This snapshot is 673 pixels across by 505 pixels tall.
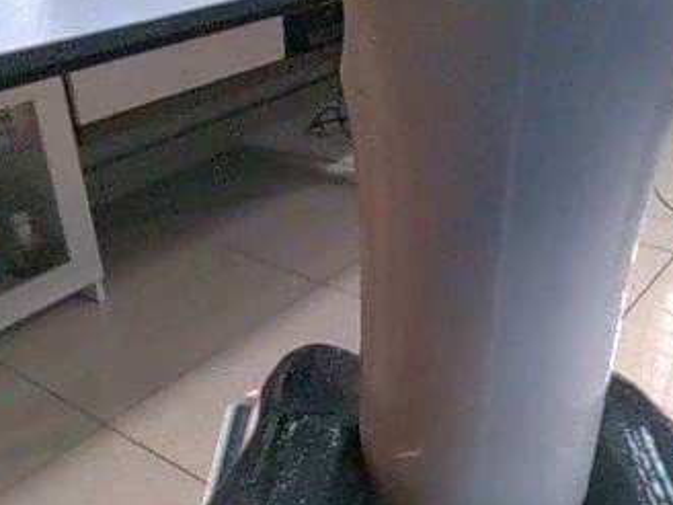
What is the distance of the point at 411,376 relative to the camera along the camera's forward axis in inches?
2.48

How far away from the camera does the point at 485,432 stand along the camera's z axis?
0.062 metres

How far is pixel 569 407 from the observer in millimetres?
63

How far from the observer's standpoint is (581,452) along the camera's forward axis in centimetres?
6.7

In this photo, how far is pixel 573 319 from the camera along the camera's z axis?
59mm

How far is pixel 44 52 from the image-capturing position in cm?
62.4

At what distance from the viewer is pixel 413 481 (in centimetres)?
6.6

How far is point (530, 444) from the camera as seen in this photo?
0.063 meters

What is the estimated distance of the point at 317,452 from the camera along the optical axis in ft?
0.227
